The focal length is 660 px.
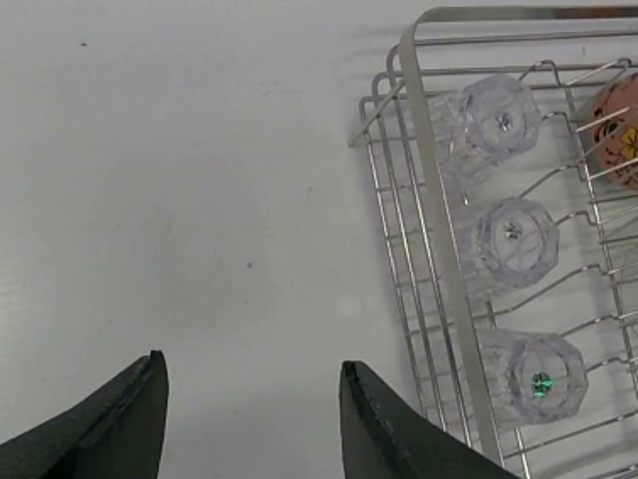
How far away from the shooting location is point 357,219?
43.3cm

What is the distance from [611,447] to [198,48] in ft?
1.312

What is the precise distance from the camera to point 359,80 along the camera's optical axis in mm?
454

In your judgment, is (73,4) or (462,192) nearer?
(73,4)

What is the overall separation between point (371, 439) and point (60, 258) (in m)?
0.294

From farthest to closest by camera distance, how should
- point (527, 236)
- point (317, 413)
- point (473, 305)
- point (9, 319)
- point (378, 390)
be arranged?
point (473, 305)
point (317, 413)
point (527, 236)
point (9, 319)
point (378, 390)

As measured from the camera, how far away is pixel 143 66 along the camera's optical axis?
1.291 ft

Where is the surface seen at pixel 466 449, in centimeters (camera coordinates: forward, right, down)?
(9.4, 2.1, 3.0)

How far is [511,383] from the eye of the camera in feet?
1.140

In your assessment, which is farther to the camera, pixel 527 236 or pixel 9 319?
pixel 527 236

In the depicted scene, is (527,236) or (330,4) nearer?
(527,236)

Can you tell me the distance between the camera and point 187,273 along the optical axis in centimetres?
38.0

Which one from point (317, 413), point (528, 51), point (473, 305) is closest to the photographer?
point (317, 413)

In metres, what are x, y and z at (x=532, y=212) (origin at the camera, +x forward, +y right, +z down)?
(0.371, 0.116, -0.014)

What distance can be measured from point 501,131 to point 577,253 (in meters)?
0.172

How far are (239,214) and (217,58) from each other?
0.321 feet

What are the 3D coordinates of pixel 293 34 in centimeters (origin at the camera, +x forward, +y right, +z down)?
(43.9, -1.7, -13.2)

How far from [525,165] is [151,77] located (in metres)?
0.273

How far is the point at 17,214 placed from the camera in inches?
13.73

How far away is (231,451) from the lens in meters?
0.371

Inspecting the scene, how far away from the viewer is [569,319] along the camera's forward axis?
48.8cm

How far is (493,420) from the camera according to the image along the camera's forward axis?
0.319 m
